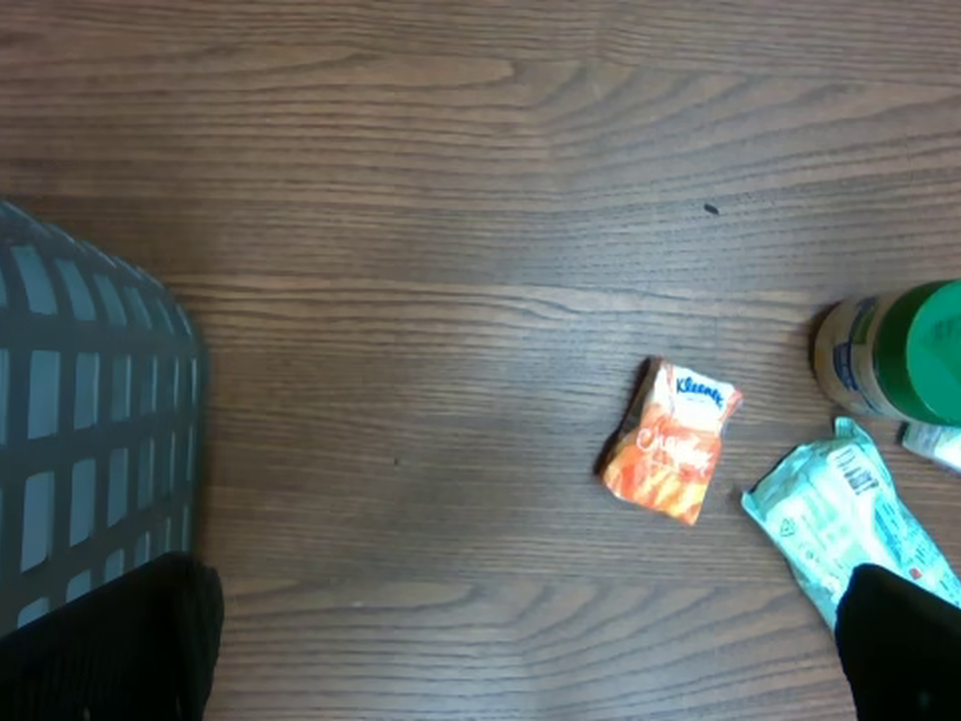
Figure out whether the grey basket at (45, 357) lies left or right of the hand.
1) left
2) right
1
Relative to the gripper, how far over to the left or right is the green-lidded jar at (933, 351)?
1) right by 6.9 in
2) left by 6.9 in
1
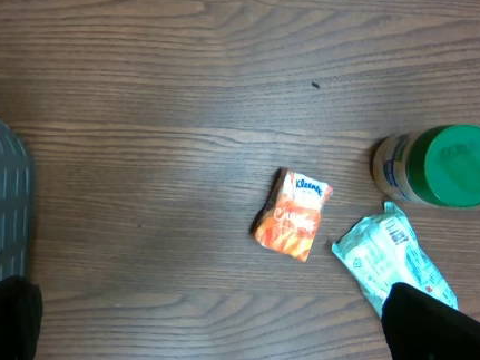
Figure out whether the green-lidded jar at (439, 164) lies left or right of the hand.
1) left
2) right
2
Relative to the gripper, how far over to the left or right is the orange tissue pack at (289, 223)?
1) right by 2.8 in
2) left by 2.8 in
1
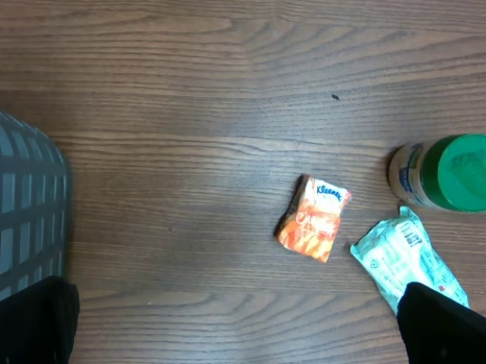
Figure out whether the orange tissue pack at (310, 224) lies left or right of the hand.
1) left
2) right
2
Relative to the gripper, how far over to the left or right is the green-lidded jar at (451, 171)?
1) right by 7.0 in
2) left by 7.0 in
1
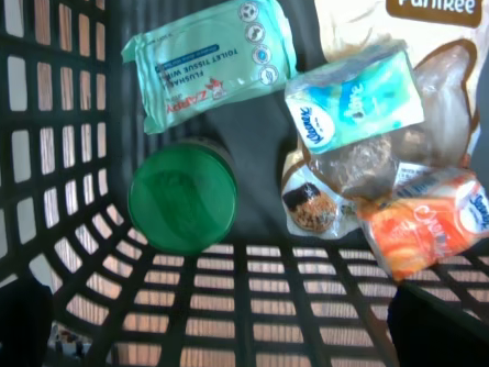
Figure out whether the green-lidded jar at (184, 193) lies left or right of the hand.
1) left
2) right
1
